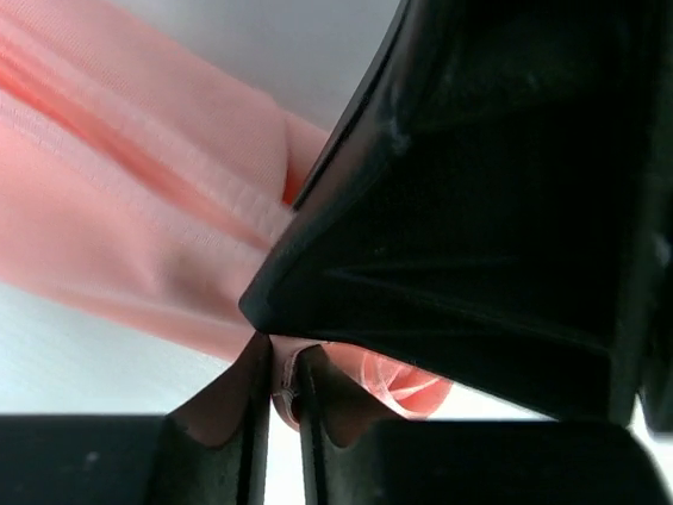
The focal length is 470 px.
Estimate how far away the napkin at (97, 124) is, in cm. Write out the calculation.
Real size ≈ 8.9 cm
Opposite edges: (37, 293), (136, 17)
Size in pixels = √((136 − 37)² + (293 − 17)²) = 293 px
Depth = focal length × real size / size in pixels = 470 × 8.9 / 293 = 14.3 cm
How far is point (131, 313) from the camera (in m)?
0.151
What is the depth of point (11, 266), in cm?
14.5
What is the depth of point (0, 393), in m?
0.165
